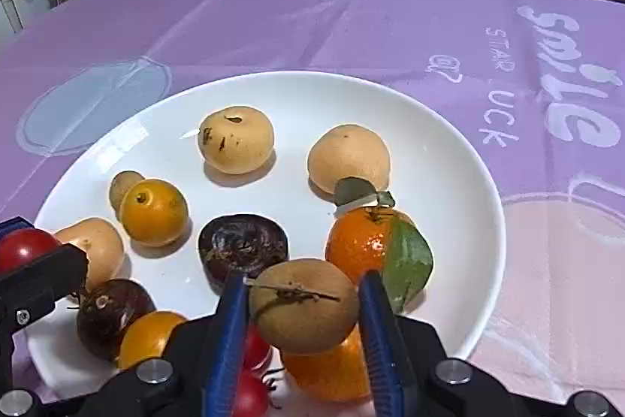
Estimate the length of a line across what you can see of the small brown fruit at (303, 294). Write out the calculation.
Physical size ≈ 2.6 cm
Endpoints: (303, 258), (303, 354)
Size in the image = 354 − 258 = 96 px
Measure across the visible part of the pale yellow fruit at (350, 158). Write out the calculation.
Physical size ≈ 4.6 cm
Endpoints: (307, 163), (388, 155)
Size in the image = √((388 − 307)² + (163 − 155)²) = 81 px
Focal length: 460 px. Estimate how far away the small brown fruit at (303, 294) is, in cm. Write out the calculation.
Distance = focal length × physical size / size in the image = 460 × 2.6 / 96 = 12.5 cm
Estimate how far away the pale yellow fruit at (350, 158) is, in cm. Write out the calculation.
Distance = focal length × physical size / size in the image = 460 × 4.6 / 81 = 26.1 cm
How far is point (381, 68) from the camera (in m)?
0.384
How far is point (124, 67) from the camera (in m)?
0.452
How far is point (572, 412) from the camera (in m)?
0.062
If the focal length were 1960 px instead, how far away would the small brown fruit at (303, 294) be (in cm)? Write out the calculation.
Distance = focal length × physical size / size in the image = 1960 × 2.6 / 96 = 53.1 cm
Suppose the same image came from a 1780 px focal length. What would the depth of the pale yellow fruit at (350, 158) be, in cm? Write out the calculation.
Distance = focal length × physical size / size in the image = 1780 × 4.6 / 81 = 101.1 cm
